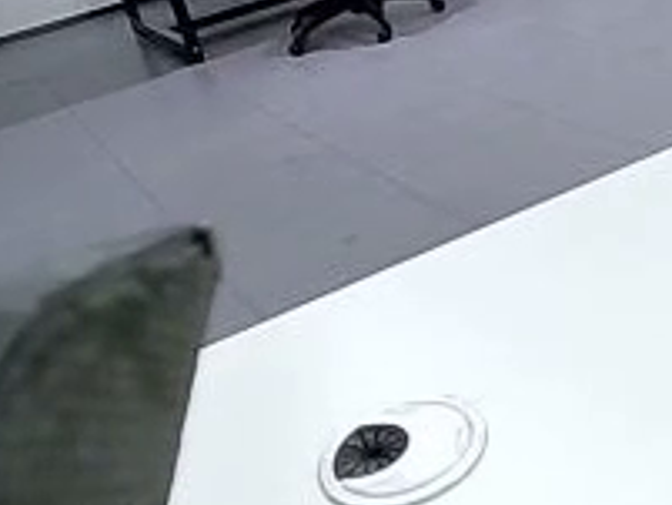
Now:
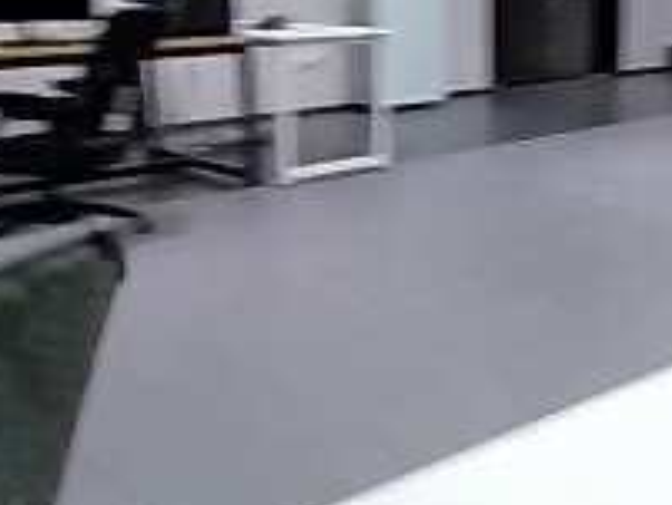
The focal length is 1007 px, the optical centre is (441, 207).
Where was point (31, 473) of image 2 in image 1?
on the gripper
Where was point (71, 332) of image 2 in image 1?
on the gripper
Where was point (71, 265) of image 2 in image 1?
on the gripper
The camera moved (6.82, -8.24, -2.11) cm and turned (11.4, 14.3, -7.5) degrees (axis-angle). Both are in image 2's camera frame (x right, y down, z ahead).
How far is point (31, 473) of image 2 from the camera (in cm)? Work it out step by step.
In image 1: it moves with the camera, so can't triangulate
Depth ≈ 8.0 cm
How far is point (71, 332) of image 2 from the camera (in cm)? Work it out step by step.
In image 1: it moves with the camera, so can't triangulate
Depth ≈ 8.6 cm
